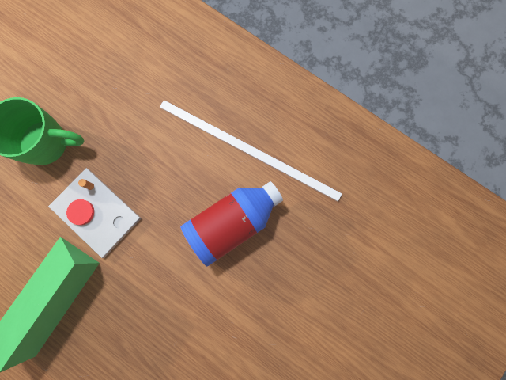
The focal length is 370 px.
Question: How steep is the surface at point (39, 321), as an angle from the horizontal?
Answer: Approx. 89 degrees

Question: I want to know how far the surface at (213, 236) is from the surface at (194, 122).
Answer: Approx. 0.18 meters

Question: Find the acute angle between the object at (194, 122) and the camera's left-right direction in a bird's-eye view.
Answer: Approx. 29 degrees

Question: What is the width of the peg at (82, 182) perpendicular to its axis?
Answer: Approx. 0.01 meters

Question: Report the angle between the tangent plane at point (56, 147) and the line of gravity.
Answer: Approx. 7 degrees

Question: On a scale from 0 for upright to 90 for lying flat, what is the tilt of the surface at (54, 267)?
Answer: Approx. 44 degrees

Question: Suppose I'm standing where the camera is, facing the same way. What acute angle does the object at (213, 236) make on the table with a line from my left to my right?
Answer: Approx. 34 degrees

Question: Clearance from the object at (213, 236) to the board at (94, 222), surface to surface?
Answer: Approx. 0.06 meters

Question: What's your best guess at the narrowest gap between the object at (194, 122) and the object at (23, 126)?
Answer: Approx. 0.11 meters

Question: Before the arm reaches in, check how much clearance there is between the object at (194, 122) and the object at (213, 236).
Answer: Approx. 0.03 meters

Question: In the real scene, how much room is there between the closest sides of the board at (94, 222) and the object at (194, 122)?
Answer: Approx. 0.13 meters

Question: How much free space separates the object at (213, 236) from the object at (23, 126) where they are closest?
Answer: Approx. 0.17 meters

